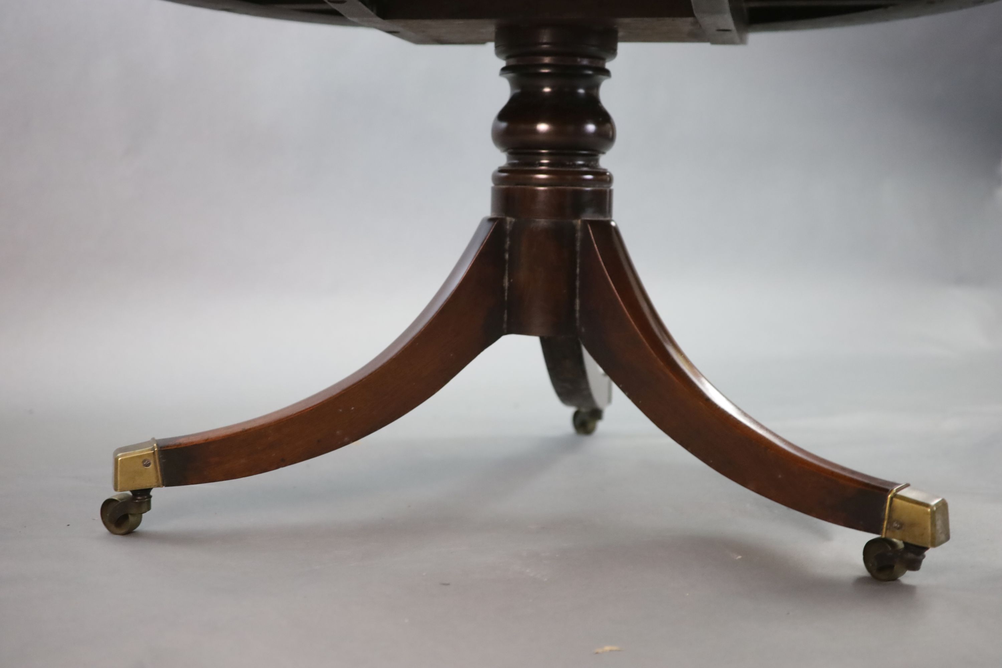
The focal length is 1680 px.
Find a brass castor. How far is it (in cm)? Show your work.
Pixel: (891, 558)
Endpoints: (863, 559), (925, 557)
Size in pixels = sqrt((925 - 863)**2 + (559 - 557)**2) = 62 px
Real size ~ 7.4 cm
Depth = focal length * real size / size in pixels = 1680 * 7.4 / 62 = 200.5 cm
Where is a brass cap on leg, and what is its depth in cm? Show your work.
Pixel: (917, 518)
Endpoints: (887, 505), (949, 531)
Size in pixels = sqrt((949 - 887)**2 + (531 - 505)**2) = 67 px
Real size ~ 7.8 cm
Depth = focal length * real size / size in pixels = 1680 * 7.8 / 67 = 195.6 cm
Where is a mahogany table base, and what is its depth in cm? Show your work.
Pixel: (570, 315)
Endpoints: (119, 453), (943, 501)
Size in pixels = sqrt((943 - 119)**2 + (501 - 453)**2) = 825 px
Real size ~ 106.6 cm
Depth = focal length * real size / size in pixels = 1680 * 106.6 / 825 = 217.1 cm
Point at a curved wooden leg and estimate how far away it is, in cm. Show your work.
Pixel: (366, 386)
Endpoints: (116, 486), (501, 294)
Size in pixels = sqrt((501 - 116)**2 + (486 - 294)**2) = 430 px
Real size ~ 55.2 cm
Depth = focal length * real size / size in pixels = 1680 * 55.2 / 430 = 215.7 cm
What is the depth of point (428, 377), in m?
2.171
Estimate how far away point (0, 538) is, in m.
2.108
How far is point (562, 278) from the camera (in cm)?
218.0
